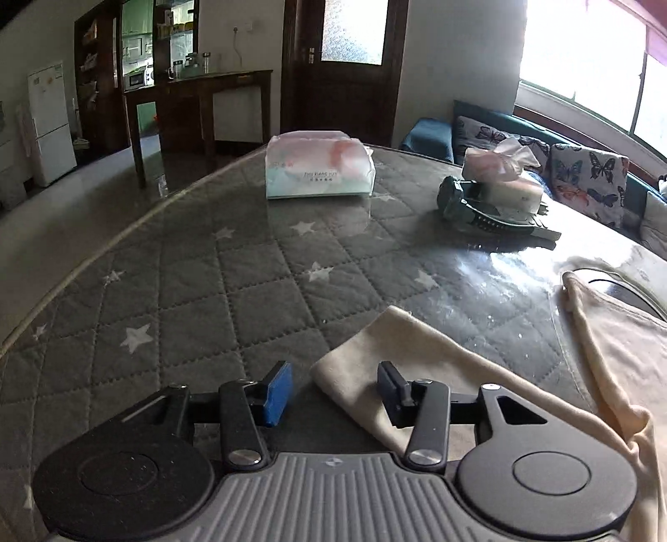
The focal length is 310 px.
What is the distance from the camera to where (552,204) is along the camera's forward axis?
0.447m

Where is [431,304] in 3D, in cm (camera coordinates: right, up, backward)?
(7.3, -0.8, -22.9)

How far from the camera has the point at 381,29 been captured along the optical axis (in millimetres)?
1667

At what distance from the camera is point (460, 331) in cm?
21.0

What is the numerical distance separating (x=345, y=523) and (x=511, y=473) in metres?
0.037

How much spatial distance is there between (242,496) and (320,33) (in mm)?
2679

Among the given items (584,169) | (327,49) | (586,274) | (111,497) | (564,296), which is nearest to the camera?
(111,497)

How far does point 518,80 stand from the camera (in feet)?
4.540

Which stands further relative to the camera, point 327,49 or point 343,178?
point 327,49

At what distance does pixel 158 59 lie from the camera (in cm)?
197.2

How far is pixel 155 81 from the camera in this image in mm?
2014

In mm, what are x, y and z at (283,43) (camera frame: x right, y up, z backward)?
(-377, 1831, -1688)

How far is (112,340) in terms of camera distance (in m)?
0.177

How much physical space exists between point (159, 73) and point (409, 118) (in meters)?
2.361

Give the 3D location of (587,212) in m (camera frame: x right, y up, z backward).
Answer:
(1.517, 0.493, -1.358)

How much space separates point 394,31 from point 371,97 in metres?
0.565

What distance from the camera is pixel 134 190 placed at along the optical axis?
6.393 feet

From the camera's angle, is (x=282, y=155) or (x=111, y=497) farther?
(x=282, y=155)

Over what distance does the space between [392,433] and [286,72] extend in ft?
8.049

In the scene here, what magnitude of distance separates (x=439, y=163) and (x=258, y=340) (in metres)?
0.478

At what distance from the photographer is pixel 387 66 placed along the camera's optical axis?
172.8 cm

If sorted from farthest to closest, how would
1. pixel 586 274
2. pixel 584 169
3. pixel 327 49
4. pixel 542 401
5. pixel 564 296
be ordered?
pixel 327 49 > pixel 584 169 > pixel 586 274 > pixel 564 296 > pixel 542 401

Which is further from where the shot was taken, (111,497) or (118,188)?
(118,188)
